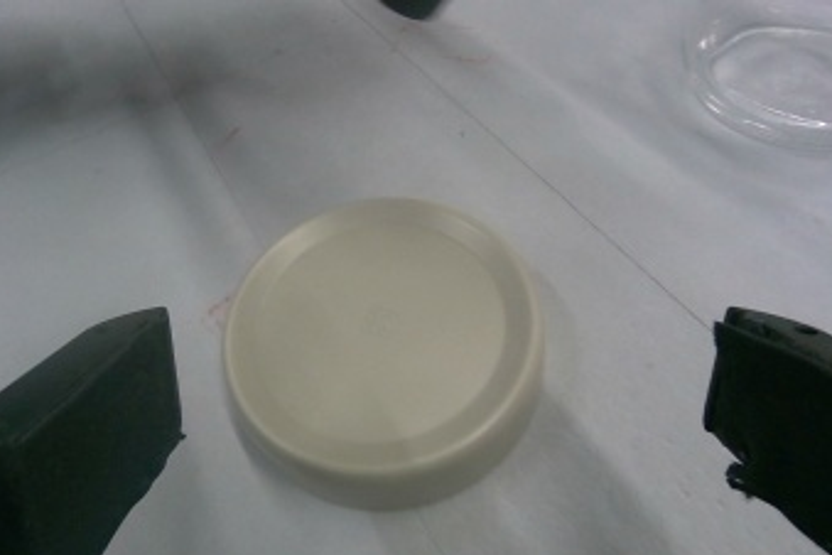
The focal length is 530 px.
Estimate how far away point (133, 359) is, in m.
0.07
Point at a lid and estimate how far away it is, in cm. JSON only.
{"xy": [384, 347], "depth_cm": 13.0}
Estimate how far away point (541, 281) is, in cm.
15.8
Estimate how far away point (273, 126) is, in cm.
21.1
